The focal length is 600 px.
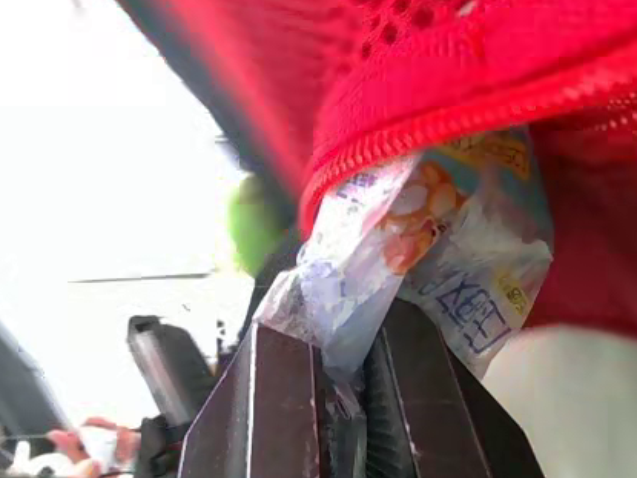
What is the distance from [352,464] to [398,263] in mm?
26

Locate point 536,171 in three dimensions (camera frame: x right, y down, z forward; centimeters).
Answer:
(3.5, -1.1, 10.1)

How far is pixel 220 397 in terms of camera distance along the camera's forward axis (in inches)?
2.69

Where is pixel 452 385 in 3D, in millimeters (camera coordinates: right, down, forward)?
(15, 17, 69)

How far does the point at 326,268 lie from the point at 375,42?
0.038 metres

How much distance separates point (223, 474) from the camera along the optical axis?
0.195 feet

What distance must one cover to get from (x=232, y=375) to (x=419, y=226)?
1.16 inches

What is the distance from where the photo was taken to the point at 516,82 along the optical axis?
69 mm

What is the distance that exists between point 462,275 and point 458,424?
31 millimetres

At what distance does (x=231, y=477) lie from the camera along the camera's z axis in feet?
0.192

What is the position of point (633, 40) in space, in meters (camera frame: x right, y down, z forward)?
(0.031, -0.020, 0.064)

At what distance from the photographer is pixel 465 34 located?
7.4 cm

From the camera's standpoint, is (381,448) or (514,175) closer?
(381,448)

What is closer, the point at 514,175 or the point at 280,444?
the point at 280,444

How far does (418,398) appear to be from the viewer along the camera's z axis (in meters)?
0.067

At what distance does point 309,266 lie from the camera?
0.077 meters

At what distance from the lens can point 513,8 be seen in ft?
0.234

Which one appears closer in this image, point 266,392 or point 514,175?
point 266,392

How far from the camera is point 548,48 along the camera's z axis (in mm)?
68

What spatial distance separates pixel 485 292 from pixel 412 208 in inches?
1.06

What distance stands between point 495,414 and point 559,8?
0.147 feet
